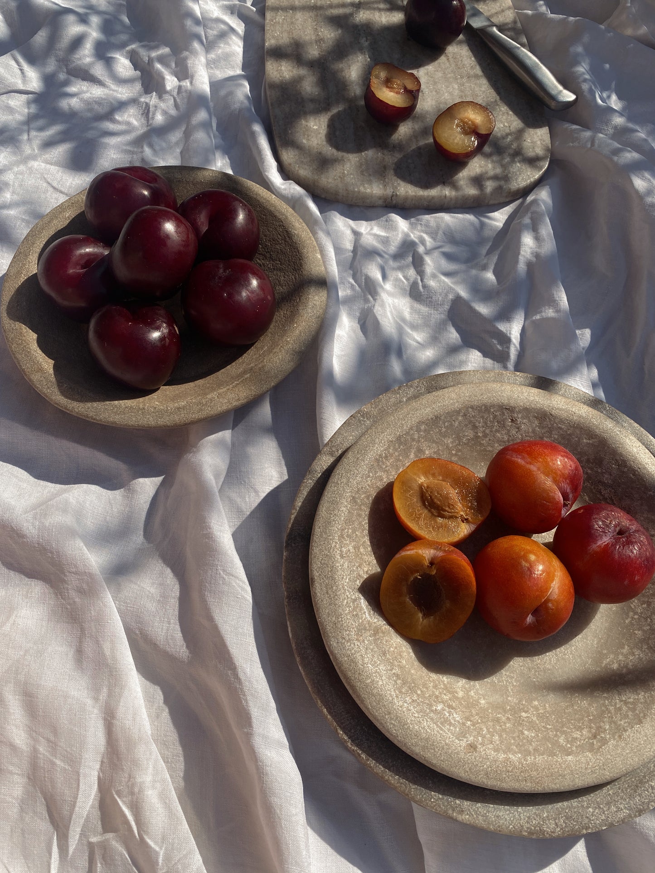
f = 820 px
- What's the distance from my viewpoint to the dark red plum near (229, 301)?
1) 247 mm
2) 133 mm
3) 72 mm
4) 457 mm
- 4
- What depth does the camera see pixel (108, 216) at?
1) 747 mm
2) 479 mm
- 2
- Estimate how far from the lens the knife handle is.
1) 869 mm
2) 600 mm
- 2
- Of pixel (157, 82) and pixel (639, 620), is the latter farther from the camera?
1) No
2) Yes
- 1
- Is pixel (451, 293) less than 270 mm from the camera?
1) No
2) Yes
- 1
